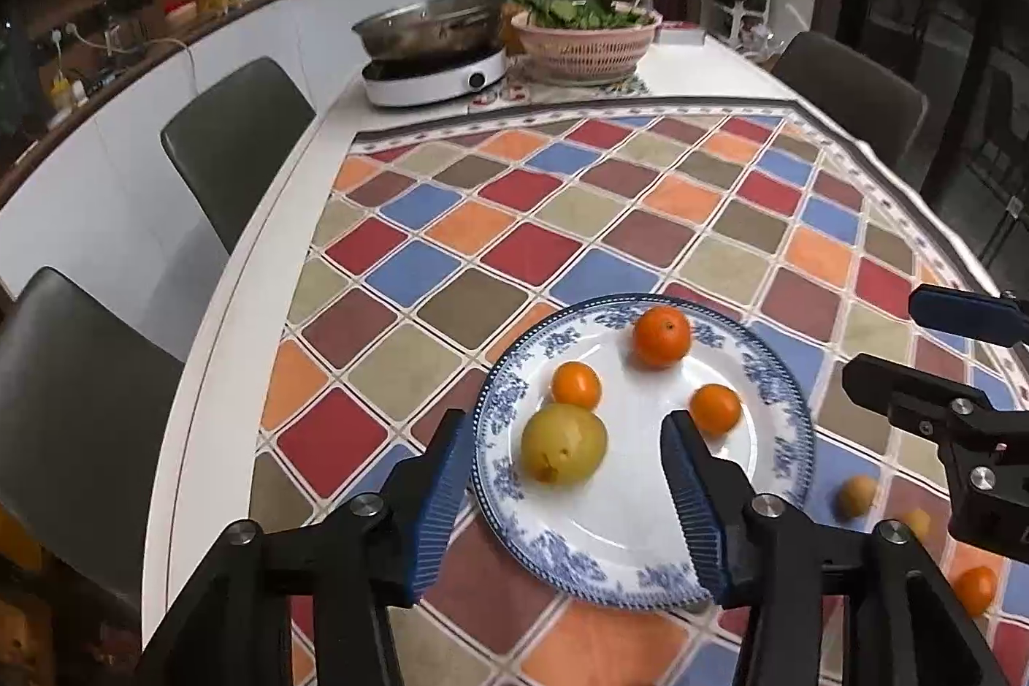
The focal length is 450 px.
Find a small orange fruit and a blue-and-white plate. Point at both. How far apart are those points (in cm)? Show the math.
Small orange fruit: pixel (663, 339), depth: about 28.8 cm
Blue-and-white plate: pixel (606, 540), depth: about 22.7 cm
Difference across the image: about 11.7 cm
Depth difference = 28.8 - 22.7 = 6.1 cm
Distance = sqrt(difference across the image^2 + depth difference^2) = sqrt(11.7^2 + 6.1^2) = 13.2 cm
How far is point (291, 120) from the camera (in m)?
0.72
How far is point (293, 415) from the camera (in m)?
0.29
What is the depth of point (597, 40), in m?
0.57
